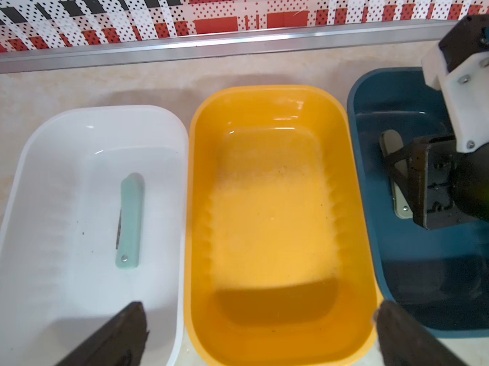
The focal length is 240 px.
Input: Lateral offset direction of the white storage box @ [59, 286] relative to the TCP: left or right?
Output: For the white storage box @ [59, 286], it's left.
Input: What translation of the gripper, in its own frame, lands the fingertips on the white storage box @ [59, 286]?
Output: It's 20.6 centimetres left, 12.0 centimetres down and 11.3 centimetres forward in the gripper's frame.
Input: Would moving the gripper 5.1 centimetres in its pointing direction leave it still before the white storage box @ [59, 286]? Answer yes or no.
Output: Yes
